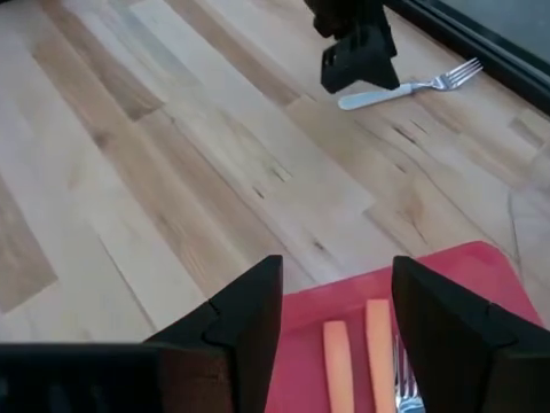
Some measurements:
(1) depth from camera for the spot at (499, 298)
Answer in centimetres. Number only.
Solution: 24.0
(2) Which is closer to the camera if you compare the spot at (312, 312) and the red bin @ (482, 275)?
Solution: red bin @ (482, 275)
(3) Can you tell me whether the spot at (249, 213) or the spot at (281, 31) is closer to the camera?
Solution: spot at (249, 213)
